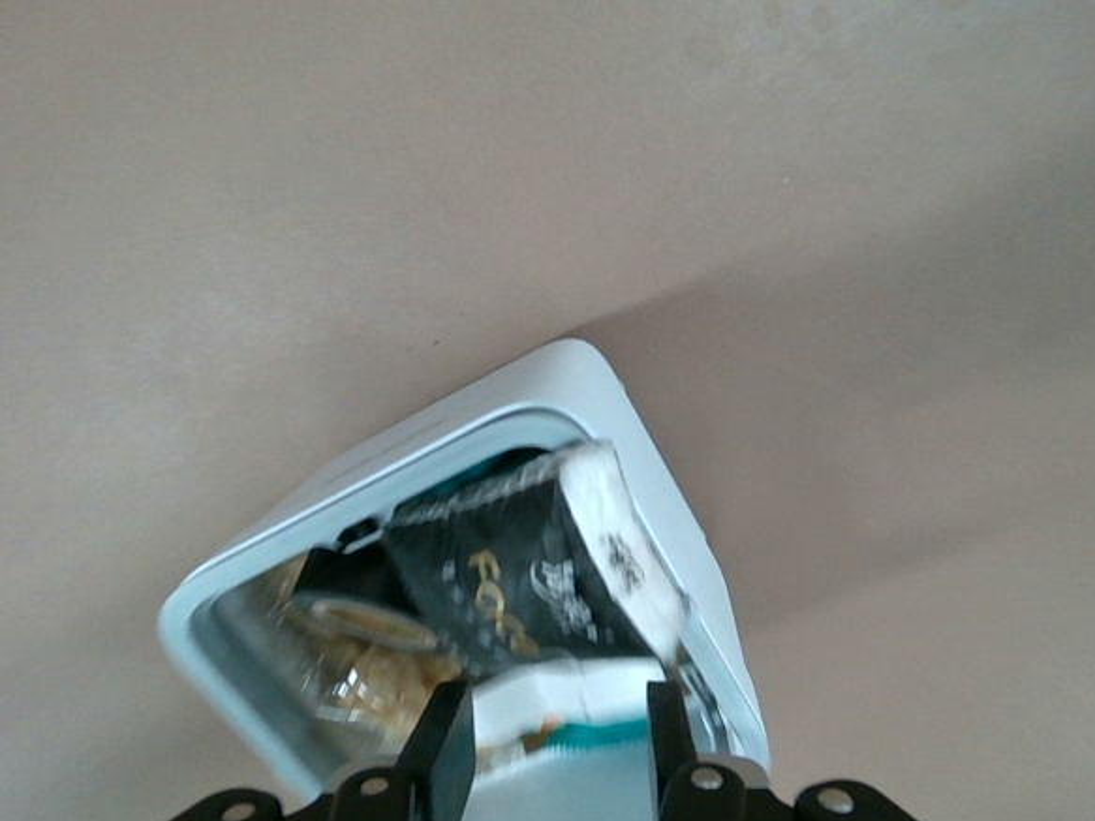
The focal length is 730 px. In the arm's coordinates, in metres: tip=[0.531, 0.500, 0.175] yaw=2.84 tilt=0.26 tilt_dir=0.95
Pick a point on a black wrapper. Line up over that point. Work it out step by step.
Black wrapper: pixel (491, 572)
Where the gripper would land: (572, 640)
Offset right in the picture ≈ -0.020 m
Offset up in the picture ≈ 0.019 m
Picture right, in the arm's axes = (cos(yaw), sin(yaw)) = (cos(2.84), sin(2.84)) = (-0.955, 0.297)
Picture up, in the arm's axes = (-sin(yaw), cos(yaw)) = (-0.297, -0.955)
Move = offset right × picture right + offset up × picture up = -0.020 × (-0.955, 0.297) + 0.019 × (-0.297, -0.955) = (0.013, -0.024) m
Goal = tip + move = (0.531, 0.500) + (0.013, -0.024) = (0.544, 0.476) m
Distance to move = √(0.013² + (-0.024)²) = 0.027 m
Lined up before moving (within 0.02 m)? 0.027 ≥ 0.02, so no
